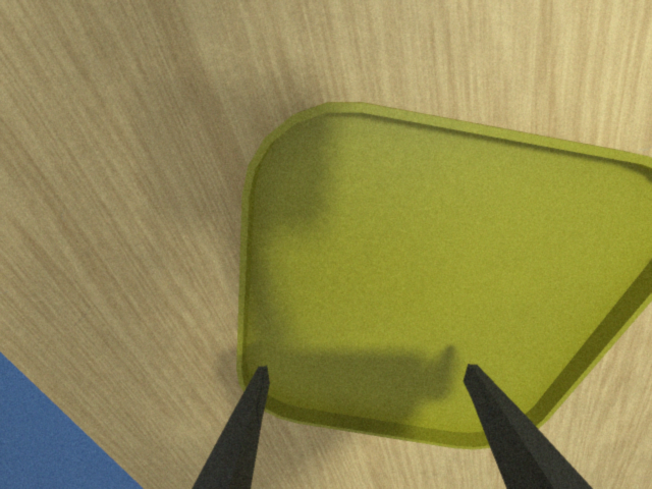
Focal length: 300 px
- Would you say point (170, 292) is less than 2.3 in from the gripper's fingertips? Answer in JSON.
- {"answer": false}
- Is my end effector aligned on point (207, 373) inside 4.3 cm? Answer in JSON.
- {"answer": false}
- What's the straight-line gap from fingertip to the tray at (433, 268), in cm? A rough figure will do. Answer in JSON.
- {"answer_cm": 6}
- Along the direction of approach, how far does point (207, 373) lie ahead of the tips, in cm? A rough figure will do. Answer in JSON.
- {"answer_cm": 3}
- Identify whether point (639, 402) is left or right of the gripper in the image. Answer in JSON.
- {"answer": "right"}
